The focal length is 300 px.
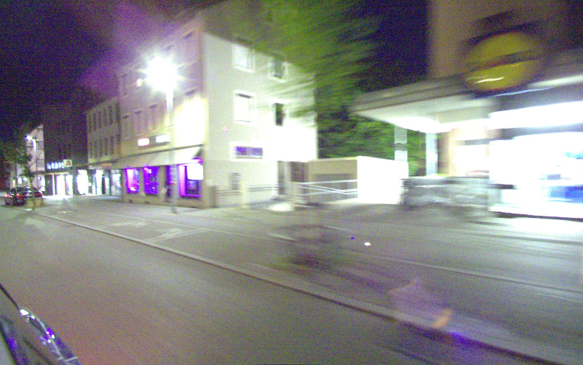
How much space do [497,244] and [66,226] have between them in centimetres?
1389

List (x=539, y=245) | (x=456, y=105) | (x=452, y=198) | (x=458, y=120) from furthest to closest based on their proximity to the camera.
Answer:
(x=452, y=198) → (x=458, y=120) → (x=456, y=105) → (x=539, y=245)

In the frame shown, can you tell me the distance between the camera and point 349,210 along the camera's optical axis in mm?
11258

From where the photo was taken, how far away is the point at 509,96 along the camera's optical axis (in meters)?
7.94

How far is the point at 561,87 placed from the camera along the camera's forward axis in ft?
23.8

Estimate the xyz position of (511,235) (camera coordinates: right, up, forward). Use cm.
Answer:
(475, -110, 640)

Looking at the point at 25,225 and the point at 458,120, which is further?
the point at 25,225

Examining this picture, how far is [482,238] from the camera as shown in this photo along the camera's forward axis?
626 centimetres

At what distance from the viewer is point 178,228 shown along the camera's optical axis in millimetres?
9570

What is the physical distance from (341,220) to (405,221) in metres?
1.85

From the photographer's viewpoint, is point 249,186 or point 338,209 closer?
point 338,209

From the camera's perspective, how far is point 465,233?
683 centimetres

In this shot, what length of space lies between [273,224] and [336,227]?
78.2 inches

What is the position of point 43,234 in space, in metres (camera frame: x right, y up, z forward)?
(-7.79, -1.64, 9.71)

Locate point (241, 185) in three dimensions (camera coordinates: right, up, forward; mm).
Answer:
(-2419, -236, 16055)

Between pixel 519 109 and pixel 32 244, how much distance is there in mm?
13237

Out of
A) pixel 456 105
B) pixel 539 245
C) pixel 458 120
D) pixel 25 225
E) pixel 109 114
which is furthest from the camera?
pixel 109 114

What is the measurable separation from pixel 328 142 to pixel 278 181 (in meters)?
5.94

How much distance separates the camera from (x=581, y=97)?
7009 millimetres

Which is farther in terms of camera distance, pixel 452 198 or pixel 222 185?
pixel 222 185

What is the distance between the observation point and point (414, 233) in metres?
7.06

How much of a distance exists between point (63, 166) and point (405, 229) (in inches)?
1718

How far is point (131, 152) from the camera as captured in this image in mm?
20763
